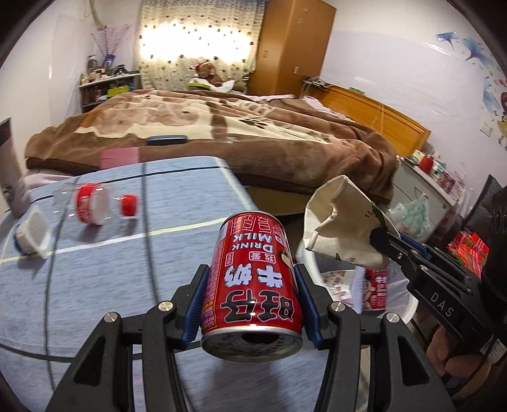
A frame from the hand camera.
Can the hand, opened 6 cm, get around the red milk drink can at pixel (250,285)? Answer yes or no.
Yes

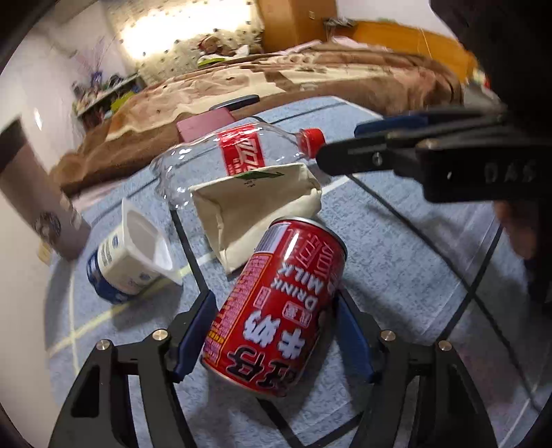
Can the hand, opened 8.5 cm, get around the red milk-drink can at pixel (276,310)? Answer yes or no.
Yes

